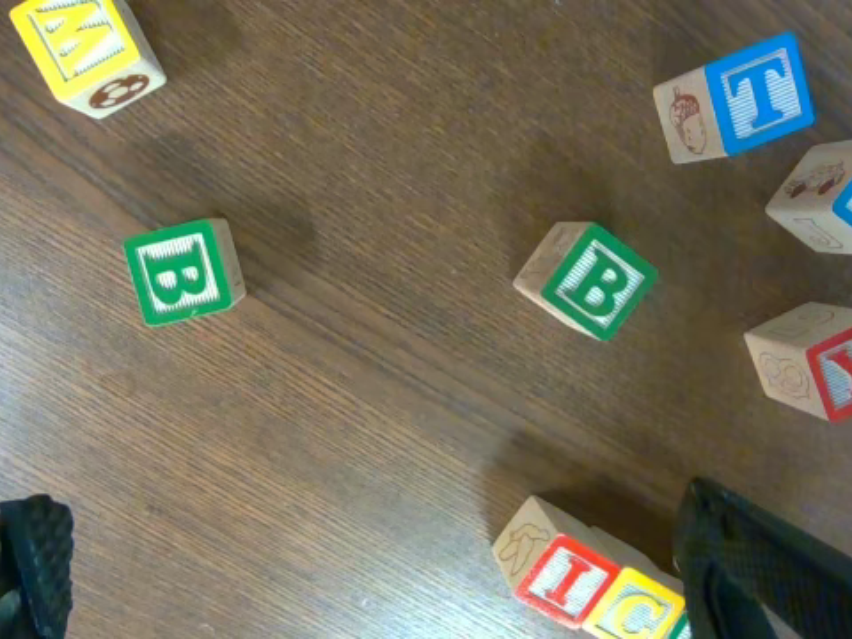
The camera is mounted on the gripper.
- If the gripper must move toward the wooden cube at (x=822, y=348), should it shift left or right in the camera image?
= right
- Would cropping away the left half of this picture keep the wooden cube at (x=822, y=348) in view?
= yes
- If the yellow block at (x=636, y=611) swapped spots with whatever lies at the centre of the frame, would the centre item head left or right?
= right
